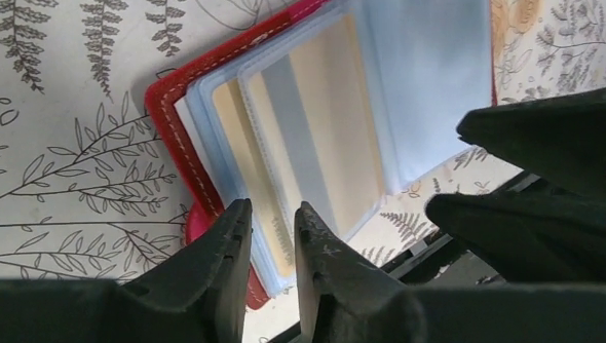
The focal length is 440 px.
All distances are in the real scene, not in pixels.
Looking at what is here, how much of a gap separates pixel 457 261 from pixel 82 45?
0.851 ft

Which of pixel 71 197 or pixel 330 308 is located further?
pixel 71 197

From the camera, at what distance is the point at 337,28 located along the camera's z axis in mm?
157

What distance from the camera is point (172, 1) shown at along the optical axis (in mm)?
127

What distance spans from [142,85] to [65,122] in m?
0.024

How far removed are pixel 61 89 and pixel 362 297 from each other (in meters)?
0.096

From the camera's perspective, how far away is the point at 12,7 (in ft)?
0.336

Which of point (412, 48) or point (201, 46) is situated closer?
point (201, 46)

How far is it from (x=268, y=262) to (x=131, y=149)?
6.9 centimetres

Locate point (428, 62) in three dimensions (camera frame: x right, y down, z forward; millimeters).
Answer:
(52, -46, 185)

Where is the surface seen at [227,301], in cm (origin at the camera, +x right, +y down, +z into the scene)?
(-1.4, 2.4, 8.3)

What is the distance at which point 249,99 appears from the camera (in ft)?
0.456

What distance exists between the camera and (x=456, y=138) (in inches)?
8.44

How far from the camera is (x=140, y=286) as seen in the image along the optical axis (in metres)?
0.076

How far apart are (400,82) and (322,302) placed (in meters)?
0.131

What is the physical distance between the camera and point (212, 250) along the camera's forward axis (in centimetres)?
9.7

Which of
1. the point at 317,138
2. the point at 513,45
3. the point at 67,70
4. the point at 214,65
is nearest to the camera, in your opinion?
the point at 67,70

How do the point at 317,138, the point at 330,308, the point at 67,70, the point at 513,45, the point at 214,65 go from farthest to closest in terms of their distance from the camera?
the point at 513,45 > the point at 317,138 > the point at 214,65 > the point at 67,70 > the point at 330,308

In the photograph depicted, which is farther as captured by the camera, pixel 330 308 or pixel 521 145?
pixel 521 145

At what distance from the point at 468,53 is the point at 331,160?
80 millimetres

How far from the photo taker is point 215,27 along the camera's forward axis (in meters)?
0.138

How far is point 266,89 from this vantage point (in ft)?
0.467

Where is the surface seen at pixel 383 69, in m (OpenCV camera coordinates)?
(0.032, -0.041, 0.175)
